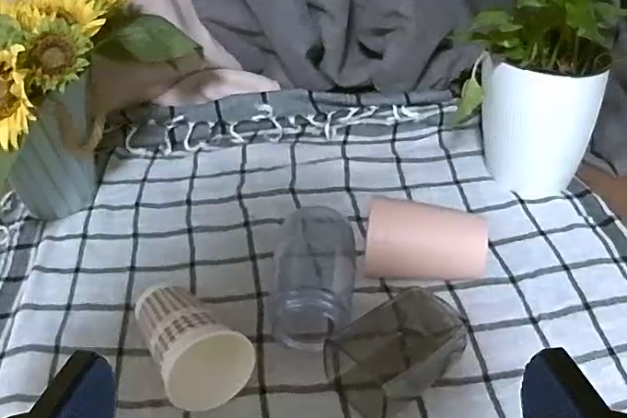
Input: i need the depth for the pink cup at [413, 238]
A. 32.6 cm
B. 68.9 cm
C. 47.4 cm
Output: C.
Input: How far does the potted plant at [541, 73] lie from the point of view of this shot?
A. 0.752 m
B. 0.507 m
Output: B.
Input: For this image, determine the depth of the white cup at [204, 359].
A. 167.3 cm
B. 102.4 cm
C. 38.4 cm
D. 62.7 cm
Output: C.
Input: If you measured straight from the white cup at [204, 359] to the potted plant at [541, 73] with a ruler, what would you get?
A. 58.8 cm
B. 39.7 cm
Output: B.
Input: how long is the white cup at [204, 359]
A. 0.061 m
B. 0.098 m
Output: B.
